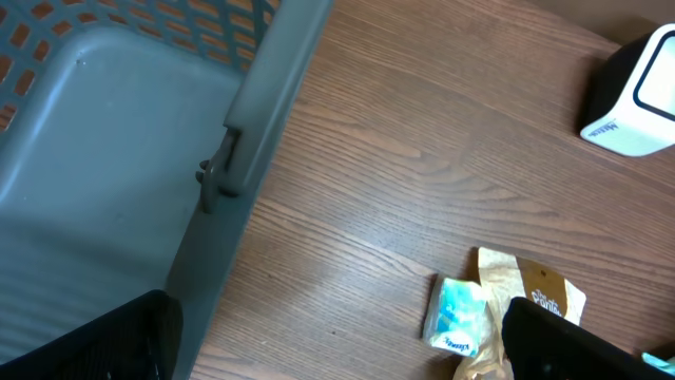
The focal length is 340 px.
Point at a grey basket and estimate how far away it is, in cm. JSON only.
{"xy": [130, 73], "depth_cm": 34.8}
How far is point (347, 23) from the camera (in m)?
0.42
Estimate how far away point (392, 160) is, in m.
0.40
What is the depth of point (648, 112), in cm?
37.4
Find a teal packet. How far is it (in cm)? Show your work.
Pixel: (456, 311)
Endpoints: (448, 349), (464, 280)
Span in pixels = sqrt((464 - 448)^2 + (349 - 280)^2) = 71 px
Physical span: about 7.2 cm
Distance from the camera = focal length * physical span / span in pixels = 340 * 7.2 / 71 = 34.5 cm
